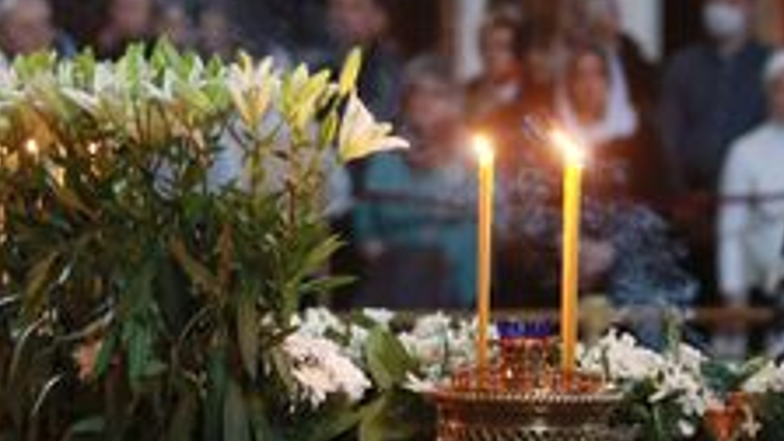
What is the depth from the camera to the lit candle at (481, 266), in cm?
619.9
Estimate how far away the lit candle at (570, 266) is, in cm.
603.7
